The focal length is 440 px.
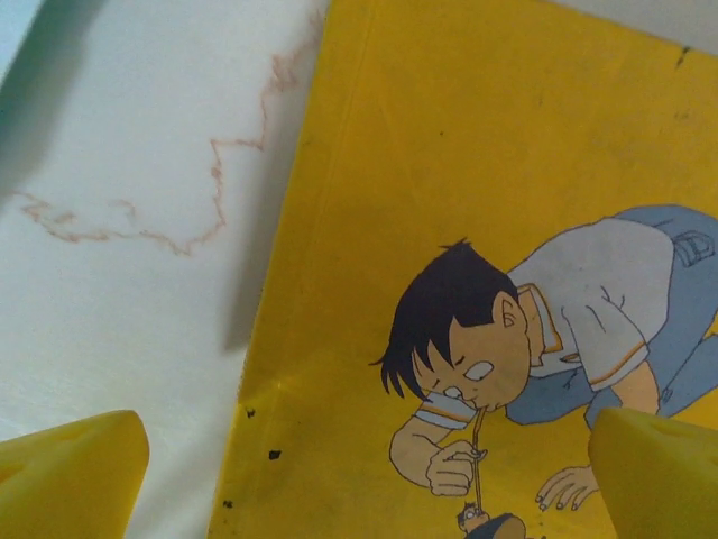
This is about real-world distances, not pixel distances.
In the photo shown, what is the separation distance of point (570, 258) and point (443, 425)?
47mm

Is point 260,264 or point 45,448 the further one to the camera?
point 260,264

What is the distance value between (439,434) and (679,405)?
58 mm

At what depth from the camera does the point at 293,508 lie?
0.104 m

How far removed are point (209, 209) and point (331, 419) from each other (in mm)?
55

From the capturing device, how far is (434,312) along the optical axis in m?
0.097

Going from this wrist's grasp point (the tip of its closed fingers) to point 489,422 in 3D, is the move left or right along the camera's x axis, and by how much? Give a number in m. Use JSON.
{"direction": "right", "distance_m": 0.029}

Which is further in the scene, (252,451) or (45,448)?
(252,451)

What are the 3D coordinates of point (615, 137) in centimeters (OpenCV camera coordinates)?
(5.3, -2.7, 9.0)

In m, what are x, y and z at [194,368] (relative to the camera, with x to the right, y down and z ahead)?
(-0.039, 0.024, 0.105)

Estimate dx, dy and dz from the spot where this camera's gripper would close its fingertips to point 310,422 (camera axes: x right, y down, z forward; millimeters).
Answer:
(-13, 0, 7)

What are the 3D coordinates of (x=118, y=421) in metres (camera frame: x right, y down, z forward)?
(-0.047, 0.030, 0.086)

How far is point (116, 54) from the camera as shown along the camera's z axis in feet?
0.294

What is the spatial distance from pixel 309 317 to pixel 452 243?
35 millimetres

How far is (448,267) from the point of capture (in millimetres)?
95

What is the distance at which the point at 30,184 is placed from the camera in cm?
9.2

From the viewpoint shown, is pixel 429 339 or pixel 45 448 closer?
pixel 45 448

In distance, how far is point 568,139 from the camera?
9.0 cm

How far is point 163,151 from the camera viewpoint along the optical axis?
0.310 ft

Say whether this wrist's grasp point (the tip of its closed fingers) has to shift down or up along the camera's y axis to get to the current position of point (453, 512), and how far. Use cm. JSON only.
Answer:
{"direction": "down", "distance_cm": 2.4}

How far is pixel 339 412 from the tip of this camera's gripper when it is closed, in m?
0.009

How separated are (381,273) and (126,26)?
2.86 inches

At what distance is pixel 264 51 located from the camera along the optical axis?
9.3 cm

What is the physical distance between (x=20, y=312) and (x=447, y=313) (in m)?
0.095

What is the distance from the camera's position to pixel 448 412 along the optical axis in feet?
0.333
